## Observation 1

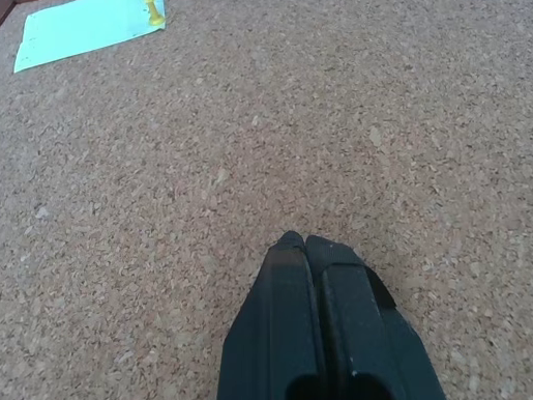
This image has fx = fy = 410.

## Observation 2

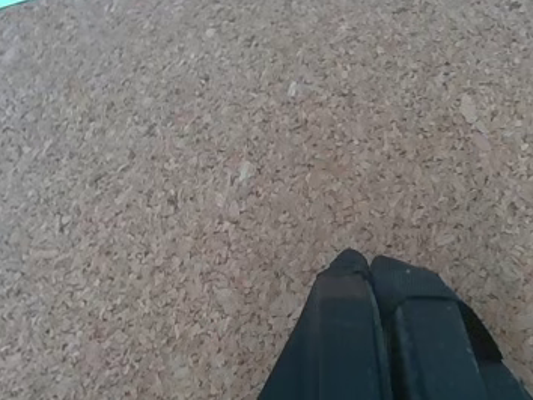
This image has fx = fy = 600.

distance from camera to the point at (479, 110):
12.2 centimeters.
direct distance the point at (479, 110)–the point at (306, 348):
7.3 centimeters.
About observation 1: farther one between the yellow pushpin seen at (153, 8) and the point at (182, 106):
The yellow pushpin seen at (153, 8).
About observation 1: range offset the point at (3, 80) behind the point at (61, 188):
5.3 centimeters.
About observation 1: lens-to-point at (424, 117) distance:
12.8 centimeters.
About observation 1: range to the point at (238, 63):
16.4 centimeters.
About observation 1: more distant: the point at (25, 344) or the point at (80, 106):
The point at (80, 106).
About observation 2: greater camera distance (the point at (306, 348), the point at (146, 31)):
The point at (146, 31).
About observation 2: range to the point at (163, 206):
12.9 centimeters.
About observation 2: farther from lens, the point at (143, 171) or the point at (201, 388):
The point at (143, 171).
